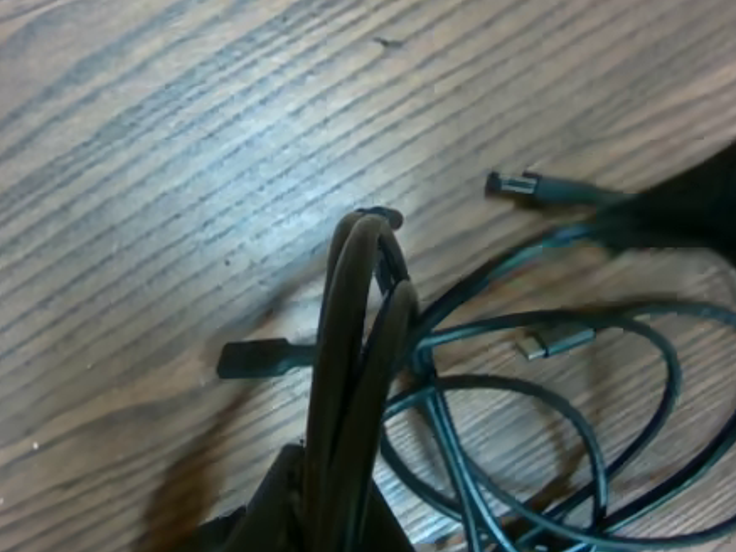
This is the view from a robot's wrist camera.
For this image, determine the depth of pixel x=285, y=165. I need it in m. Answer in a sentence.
From where the picture was taken, pixel x=285, y=165 is about 0.188 m away.
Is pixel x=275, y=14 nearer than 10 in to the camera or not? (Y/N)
Y
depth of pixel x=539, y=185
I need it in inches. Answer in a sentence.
The distance from the camera to pixel x=539, y=185 is 8.3 in.
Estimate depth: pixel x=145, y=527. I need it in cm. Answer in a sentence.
The estimated depth of pixel x=145, y=527 from the camera is 17.1 cm.
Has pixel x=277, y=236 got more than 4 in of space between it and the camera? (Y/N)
Y
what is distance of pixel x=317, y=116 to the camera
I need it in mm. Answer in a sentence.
The depth of pixel x=317, y=116 is 191 mm.
